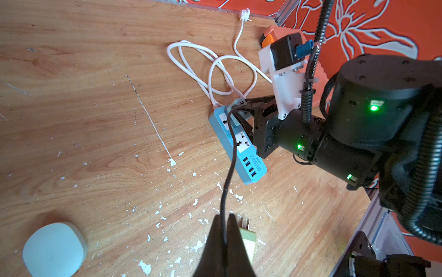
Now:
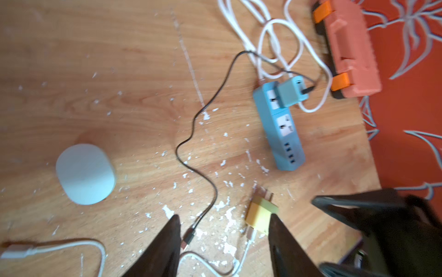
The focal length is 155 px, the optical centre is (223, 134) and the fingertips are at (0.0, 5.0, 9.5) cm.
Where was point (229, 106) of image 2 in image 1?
[194, 146]
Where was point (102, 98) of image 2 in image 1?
[68, 172]
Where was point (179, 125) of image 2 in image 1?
[146, 178]
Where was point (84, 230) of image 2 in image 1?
out of view
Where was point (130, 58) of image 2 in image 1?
[92, 129]
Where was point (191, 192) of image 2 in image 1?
[166, 240]
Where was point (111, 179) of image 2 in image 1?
[80, 252]
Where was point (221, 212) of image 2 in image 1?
[200, 252]
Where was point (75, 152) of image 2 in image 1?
[42, 235]
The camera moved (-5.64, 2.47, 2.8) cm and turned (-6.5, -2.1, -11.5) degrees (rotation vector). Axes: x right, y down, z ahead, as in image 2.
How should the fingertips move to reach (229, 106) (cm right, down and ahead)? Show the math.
In image 1: (194, 146)
Lens distortion: small
With the camera's turn undone = (194, 146) rotated by (6.5, 2.1, 11.5) degrees = (200, 123)
Shift in x = 200 - 229 = -29 px
Pixels from centre = 200 - 223 = -23 px
Depth = (focal length × move right - pixels from centre × move ahead) / shift = (155 × (-5.64) - (-23) × 2.8) / (-29) = (-874.2 - (-64.4)) / (-29) = -809.8 / (-29) = 27.9 cm
Right of the camera ≈ 1.0 cm
Down from the camera ≈ -4.7 cm
Offset = (right, down, depth) - fingertips = (1.0, -4.7, 27.9) - (0.0, 5.0, 9.5) = (1.0, -9.7, 18.4) cm
Between the fingers? no
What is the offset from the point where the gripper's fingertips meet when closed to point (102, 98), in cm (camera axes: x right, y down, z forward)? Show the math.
In image 1: (68, 172)
Lens distortion: small, but non-square pixels can throw off triangulation
Depth ≈ 19.2 cm
Right of the camera ≈ -15.0 cm
Down from the camera ≈ -4.1 cm
Offset = (right, down, depth) - fingertips = (-15.0, -4.1, 19.2) - (0.0, 5.0, 9.5) = (-15.0, -9.1, 9.7) cm
Between the fingers? no
